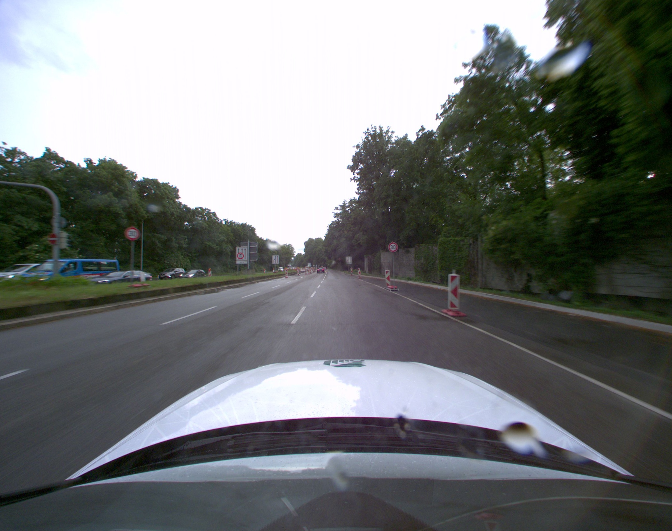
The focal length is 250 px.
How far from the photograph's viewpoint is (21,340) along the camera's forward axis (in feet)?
17.6

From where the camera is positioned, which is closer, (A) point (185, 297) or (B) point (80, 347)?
(B) point (80, 347)

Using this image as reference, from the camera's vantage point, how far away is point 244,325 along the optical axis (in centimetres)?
674

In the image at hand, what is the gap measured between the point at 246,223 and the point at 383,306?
7854cm

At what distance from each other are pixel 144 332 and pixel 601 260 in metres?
14.1

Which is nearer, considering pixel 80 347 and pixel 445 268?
pixel 80 347

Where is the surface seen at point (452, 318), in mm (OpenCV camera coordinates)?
(3345, 1592, 7517)

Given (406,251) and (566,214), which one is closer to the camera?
(566,214)

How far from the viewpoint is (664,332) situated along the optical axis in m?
5.28

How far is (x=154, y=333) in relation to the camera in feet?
19.4

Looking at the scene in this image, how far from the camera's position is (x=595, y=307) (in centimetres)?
775

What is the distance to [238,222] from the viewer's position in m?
73.9

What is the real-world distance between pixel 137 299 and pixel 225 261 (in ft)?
194

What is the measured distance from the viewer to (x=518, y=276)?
51.3ft

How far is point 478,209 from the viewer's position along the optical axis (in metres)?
15.4

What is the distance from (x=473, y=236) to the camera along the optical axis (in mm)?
19306

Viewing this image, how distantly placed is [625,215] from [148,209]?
48.7 metres

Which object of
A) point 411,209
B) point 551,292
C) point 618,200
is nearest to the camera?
point 618,200

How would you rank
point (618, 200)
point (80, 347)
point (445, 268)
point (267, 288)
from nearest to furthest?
point (80, 347)
point (618, 200)
point (267, 288)
point (445, 268)

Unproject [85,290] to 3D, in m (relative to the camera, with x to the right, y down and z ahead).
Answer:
(-11.34, 1.14, 11.15)

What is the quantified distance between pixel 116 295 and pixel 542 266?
17.3 m

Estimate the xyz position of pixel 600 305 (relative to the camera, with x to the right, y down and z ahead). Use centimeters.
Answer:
(786, 124, 762)

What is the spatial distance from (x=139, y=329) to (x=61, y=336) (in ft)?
4.58
